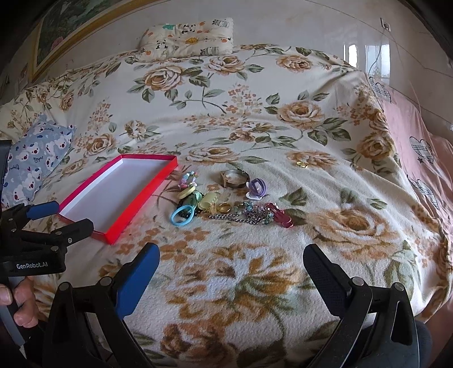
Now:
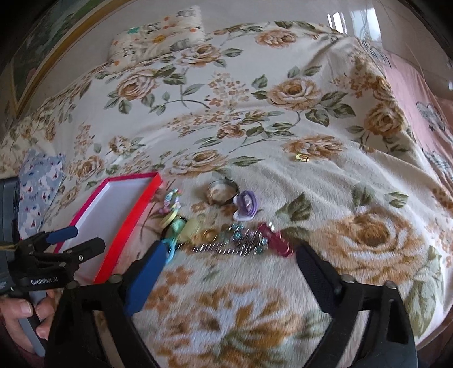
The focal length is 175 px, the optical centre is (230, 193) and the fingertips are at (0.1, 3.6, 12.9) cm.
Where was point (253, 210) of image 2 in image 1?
[262, 193]
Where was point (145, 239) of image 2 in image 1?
[162, 207]
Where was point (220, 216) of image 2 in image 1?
[233, 196]
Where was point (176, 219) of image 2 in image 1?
[195, 192]
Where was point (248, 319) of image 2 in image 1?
[259, 268]
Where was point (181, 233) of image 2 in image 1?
[200, 202]
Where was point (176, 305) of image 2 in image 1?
[194, 256]
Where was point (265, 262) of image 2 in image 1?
[271, 230]
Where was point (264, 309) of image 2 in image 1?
[272, 261]
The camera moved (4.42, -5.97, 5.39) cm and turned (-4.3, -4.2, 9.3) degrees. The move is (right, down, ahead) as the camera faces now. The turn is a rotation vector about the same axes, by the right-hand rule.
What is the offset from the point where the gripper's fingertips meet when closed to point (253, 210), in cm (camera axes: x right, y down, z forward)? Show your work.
In image 1: (262, 193)
Lens distortion: small
With the camera's turn undone = (262, 193) rotated by (4.3, 4.2, -9.3) degrees = (274, 173)
Parallax in y = 173 − 210 = -37 px
Pixels from centre = 173 − 193 = -20 px
Depth = (focal length × move down − pixels from centre × move ahead) ÷ parallax = (175 × (-5.97) − (-20) × 5.39) ÷ (-37) = (-1044.75 − (-107.8)) ÷ (-37) = -936.95 ÷ (-37) = 25.3 cm
Right of the camera = (x − centre x) × depth ÷ focal length = (253 − 230) × 25.3 ÷ 175 = 3.3 cm
Down from the camera = (y − centre y) × depth ÷ focal length = (210 − 193) × 25.3 ÷ 175 = 2.5 cm
From the fingertips = (right, down, depth) − fingertips = (3.3, 2.5, 25.3) − (0.1, 3.6, 12.9) = (3.2, -1.1, 12.4) cm
Would the fingertips close on that exact spot? no
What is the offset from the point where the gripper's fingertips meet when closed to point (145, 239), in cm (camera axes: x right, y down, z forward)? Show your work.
In image 1: (162, 207)
Lens distortion: too large to triangulate
Depth ≈ 26.9 cm
Right of the camera ≈ -14.5 cm
Down from the camera ≈ 8.0 cm
From the fingertips = (right, down, depth) − fingertips = (-14.5, 8.0, 26.9) − (0.1, 3.6, 12.9) = (-14.6, 4.4, 14.0) cm
Would the fingertips close on that exact spot? no
